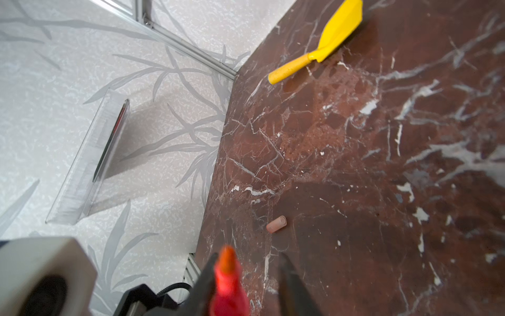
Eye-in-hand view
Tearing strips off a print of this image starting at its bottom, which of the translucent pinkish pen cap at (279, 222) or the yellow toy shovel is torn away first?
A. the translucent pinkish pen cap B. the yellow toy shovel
A.
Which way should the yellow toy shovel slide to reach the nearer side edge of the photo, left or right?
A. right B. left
A.
